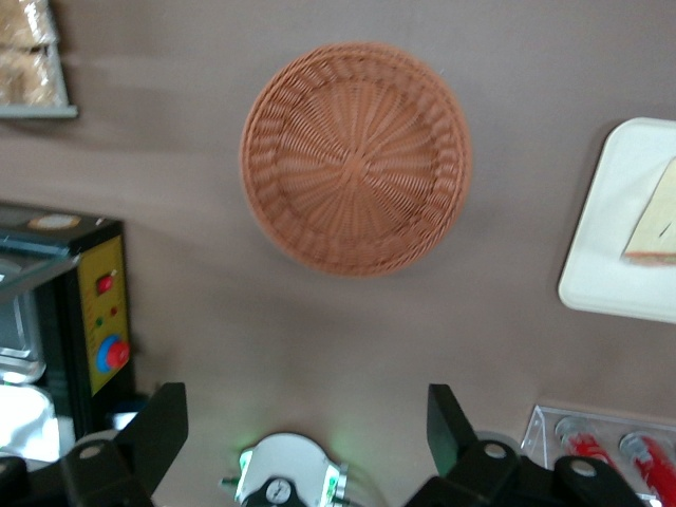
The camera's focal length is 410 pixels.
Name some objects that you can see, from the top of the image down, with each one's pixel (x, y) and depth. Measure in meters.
clear plastic food package: [29, 77], 0.540 m
brown wicker basket: [356, 156], 0.555 m
white tray: [596, 277], 0.584 m
clear plastic container: [21, 361], 0.599 m
black and yellow machine: [67, 363], 0.576 m
clear plastic container: [549, 430], 0.667 m
red tube: [577, 436], 0.660 m
red tube: [656, 468], 0.619 m

